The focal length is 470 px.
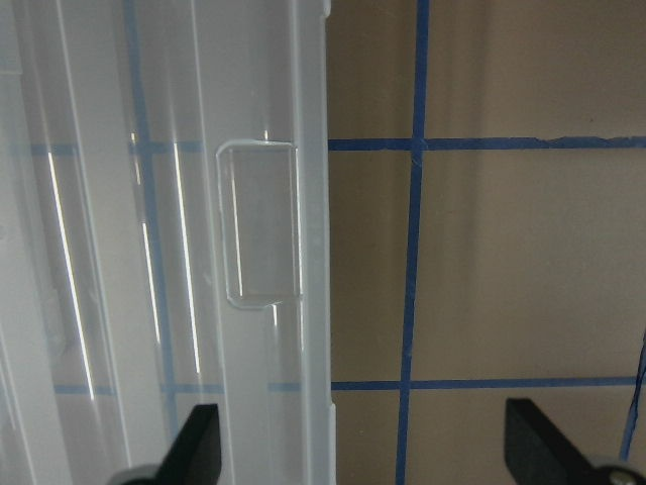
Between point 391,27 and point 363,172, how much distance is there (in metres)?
0.119

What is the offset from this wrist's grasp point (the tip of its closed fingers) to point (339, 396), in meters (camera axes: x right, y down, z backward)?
(0.003, 0.099, -0.318)

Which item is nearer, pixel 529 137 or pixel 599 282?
pixel 529 137

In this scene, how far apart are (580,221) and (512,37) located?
0.572 feet

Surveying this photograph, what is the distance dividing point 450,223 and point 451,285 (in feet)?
0.198

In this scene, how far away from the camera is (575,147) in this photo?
40.9cm

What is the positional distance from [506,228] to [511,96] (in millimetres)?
116

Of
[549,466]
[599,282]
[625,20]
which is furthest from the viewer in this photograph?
[599,282]

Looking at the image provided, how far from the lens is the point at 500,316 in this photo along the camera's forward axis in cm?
45.4

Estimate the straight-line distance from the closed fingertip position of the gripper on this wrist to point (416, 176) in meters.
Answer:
0.289

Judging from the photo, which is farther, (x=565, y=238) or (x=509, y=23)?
(x=565, y=238)

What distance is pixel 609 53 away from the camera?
1.270 ft

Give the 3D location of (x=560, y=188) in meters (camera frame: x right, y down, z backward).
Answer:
(0.210, -0.048, -0.419)

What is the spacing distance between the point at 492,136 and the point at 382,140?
9.5 centimetres

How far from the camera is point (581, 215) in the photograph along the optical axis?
0.426 metres

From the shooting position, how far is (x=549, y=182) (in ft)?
1.370

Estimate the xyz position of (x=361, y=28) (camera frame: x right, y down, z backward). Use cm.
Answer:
(3.0, -17.4, -38.2)

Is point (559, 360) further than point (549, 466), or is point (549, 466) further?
point (559, 360)

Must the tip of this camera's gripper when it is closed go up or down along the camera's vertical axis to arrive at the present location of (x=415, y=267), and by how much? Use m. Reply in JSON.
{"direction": "up", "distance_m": 0.035}

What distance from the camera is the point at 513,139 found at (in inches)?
16.01

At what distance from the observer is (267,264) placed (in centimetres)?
43.7

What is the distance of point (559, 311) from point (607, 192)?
0.391 feet

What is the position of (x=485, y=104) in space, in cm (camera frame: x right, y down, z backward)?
(13.6, -11.7, -39.8)

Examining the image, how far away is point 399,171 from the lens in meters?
0.414

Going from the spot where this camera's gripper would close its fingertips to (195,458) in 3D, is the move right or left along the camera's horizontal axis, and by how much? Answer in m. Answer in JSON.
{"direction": "left", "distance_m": 0.044}

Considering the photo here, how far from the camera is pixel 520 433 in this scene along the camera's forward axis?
0.441 feet

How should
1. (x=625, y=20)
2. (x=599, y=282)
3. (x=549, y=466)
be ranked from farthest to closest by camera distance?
(x=599, y=282) > (x=625, y=20) > (x=549, y=466)
